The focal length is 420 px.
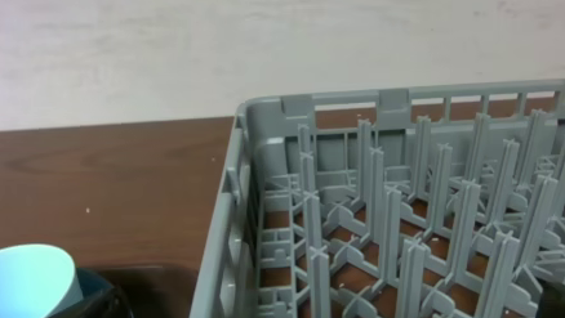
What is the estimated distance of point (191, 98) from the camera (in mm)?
605

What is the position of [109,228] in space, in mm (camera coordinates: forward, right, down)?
(414, -164, 67)

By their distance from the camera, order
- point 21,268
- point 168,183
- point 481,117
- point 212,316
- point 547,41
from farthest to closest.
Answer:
point 547,41, point 168,183, point 481,117, point 21,268, point 212,316

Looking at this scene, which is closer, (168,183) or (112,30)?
(168,183)

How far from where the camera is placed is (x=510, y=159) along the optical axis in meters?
0.327

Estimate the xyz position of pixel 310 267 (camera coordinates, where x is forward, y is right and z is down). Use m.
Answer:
(0.243, 0.017, 0.063)

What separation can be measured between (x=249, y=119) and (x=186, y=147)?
6.98 inches

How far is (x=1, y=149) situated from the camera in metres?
0.587

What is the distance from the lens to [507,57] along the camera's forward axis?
55.9 cm

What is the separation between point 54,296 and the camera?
24.6 centimetres

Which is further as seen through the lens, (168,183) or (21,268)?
(168,183)

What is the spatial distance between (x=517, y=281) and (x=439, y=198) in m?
0.087

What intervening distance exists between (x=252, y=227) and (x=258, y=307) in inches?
2.68

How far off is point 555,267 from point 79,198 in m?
0.457

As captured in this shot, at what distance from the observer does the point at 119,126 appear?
2.033 feet

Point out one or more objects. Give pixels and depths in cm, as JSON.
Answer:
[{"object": "grey dishwasher rack", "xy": [455, 222], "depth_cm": 30.3}]

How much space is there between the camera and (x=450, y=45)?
554 mm

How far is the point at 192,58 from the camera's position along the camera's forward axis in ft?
1.898
